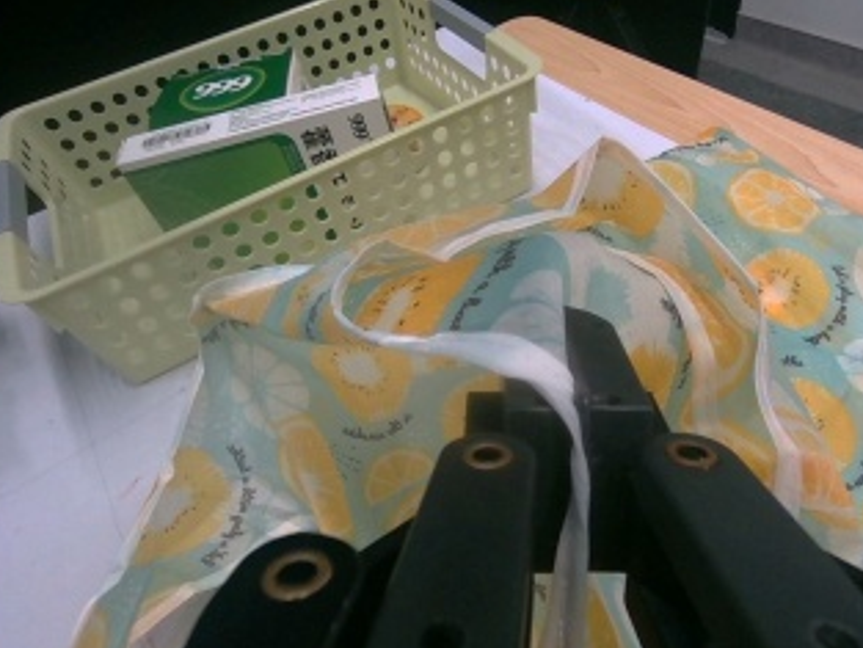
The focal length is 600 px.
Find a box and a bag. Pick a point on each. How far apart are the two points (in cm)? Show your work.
Box: pixel (197, 164), depth ≈ 30.9 cm
Bag: pixel (828, 348), depth ≈ 28.2 cm
Offset across the image ≈ 32.6 cm
Depth offset = 30.9 − 28.2 = 2.7 cm
Total distance = √(offset across the image² + depth offset²) = √(32.6² + 2.7²) = 32.7 cm
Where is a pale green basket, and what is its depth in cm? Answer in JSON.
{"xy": [111, 277], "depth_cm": 27.7}
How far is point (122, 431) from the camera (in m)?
0.312
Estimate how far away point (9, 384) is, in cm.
34.3
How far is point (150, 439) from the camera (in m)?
0.306
